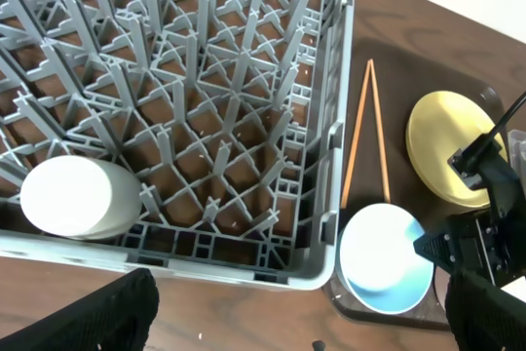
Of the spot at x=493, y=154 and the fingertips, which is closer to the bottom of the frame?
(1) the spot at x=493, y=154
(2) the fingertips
2

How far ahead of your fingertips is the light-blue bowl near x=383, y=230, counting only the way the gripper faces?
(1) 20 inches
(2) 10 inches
2

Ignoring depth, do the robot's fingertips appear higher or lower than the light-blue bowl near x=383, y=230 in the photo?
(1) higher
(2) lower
2

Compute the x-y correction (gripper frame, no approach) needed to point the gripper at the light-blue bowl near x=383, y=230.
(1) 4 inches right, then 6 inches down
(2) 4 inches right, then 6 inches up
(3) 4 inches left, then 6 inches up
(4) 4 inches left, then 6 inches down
1

